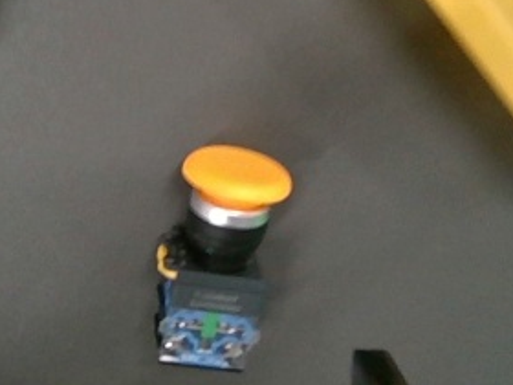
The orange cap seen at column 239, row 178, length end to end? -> ~1.5 in
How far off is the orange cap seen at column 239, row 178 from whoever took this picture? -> ~9.9 in
